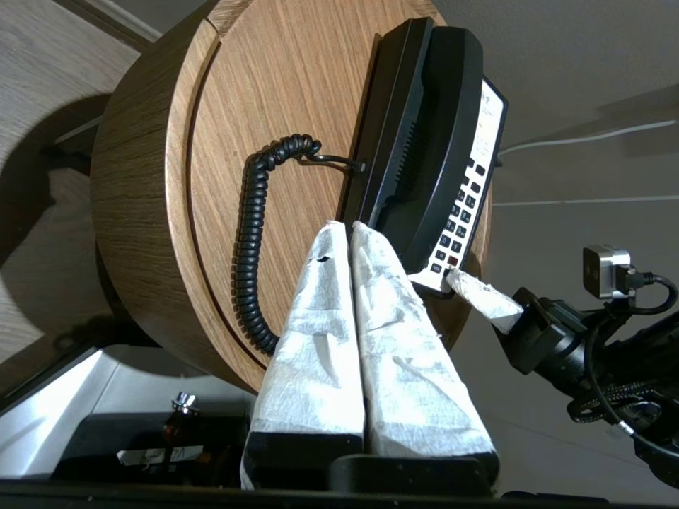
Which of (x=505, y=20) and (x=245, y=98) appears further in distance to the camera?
(x=505, y=20)

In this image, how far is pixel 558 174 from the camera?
0.994m

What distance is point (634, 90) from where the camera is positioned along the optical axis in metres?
0.683

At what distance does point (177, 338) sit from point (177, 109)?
0.163 meters

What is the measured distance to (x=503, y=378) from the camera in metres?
1.063

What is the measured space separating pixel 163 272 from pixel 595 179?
3.173ft

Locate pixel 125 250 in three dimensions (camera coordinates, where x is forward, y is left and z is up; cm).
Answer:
(34.0, 16.3, 0.3)

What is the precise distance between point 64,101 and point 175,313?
0.730m

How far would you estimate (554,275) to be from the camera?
105.7 centimetres

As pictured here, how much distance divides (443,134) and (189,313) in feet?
0.750

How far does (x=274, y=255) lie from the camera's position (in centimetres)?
34.9

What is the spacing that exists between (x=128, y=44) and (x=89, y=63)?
0.092 metres

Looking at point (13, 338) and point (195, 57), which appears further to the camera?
point (13, 338)

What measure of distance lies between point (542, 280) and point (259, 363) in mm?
907

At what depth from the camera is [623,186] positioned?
3.244 feet

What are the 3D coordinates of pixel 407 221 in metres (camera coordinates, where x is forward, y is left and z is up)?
(0.365, -0.054, 0.026)

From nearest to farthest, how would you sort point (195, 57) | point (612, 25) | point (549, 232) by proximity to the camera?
1. point (195, 57)
2. point (612, 25)
3. point (549, 232)

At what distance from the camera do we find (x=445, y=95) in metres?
0.358

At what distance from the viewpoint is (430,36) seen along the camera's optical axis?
0.377 meters

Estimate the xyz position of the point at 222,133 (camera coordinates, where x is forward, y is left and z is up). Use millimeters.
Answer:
(311, 80, 84)

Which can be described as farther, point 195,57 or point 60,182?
point 60,182

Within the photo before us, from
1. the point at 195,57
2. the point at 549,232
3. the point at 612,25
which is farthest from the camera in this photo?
the point at 549,232

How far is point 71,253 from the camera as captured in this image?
84.9 centimetres
